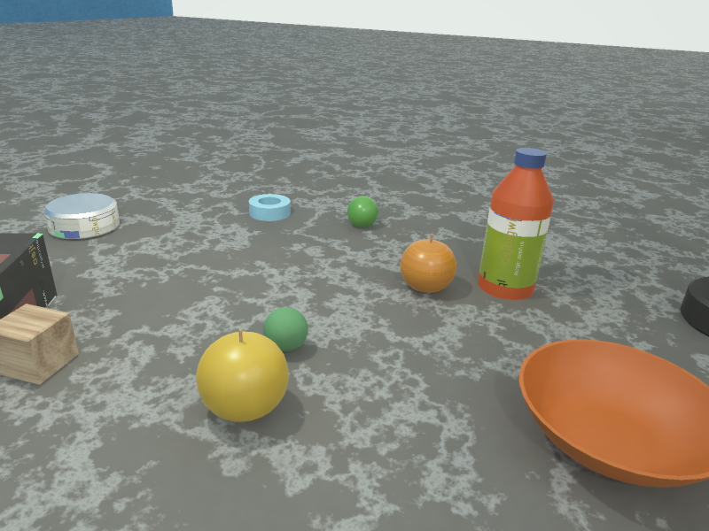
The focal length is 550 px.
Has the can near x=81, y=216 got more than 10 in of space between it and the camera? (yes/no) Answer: Yes
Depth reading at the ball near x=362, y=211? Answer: Approx. 28.6 in
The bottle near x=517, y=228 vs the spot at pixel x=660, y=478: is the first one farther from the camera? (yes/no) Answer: Yes
